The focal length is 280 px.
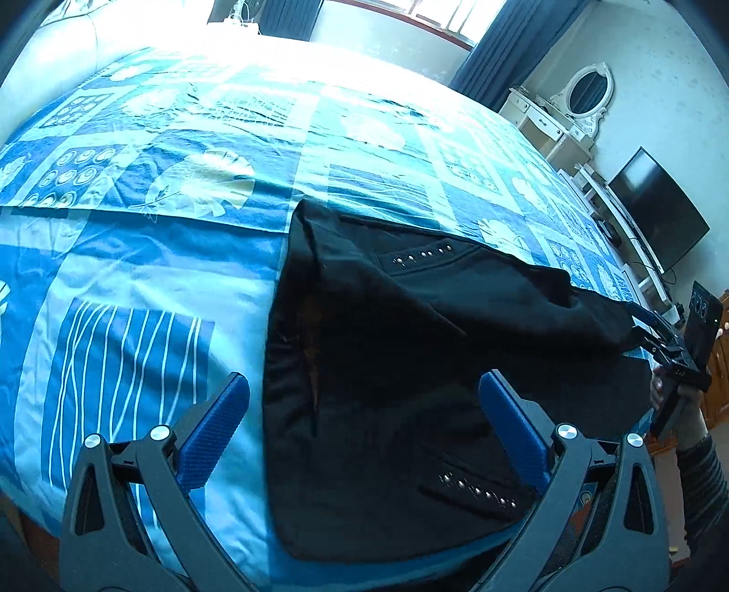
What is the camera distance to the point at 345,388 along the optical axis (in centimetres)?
17.9

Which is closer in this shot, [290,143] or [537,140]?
[290,143]

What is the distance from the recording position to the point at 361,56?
3.236 feet

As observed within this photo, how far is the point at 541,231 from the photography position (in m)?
0.497

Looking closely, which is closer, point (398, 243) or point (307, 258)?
point (307, 258)

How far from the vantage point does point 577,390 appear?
0.903 ft

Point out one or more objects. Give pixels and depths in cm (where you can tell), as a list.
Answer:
- blue patterned bedspread (136, 273): 17.6 cm
- dark TV (656, 210)
- oval mirror (587, 95)

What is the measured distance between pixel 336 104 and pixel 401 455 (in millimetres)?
595

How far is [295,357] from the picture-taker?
17.5 centimetres

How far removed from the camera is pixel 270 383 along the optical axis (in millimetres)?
163

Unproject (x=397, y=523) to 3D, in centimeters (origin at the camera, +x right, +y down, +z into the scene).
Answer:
(2.2, 14.9, 13.7)

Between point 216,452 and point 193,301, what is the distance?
14.5 centimetres

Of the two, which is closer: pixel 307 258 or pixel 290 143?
pixel 307 258

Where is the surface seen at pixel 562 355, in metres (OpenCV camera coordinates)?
(0.253, 0.079, 0.288)

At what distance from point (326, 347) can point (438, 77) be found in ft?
10.844

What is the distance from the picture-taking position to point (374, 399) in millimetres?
180

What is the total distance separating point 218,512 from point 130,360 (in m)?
0.118

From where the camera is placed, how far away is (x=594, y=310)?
0.407 metres
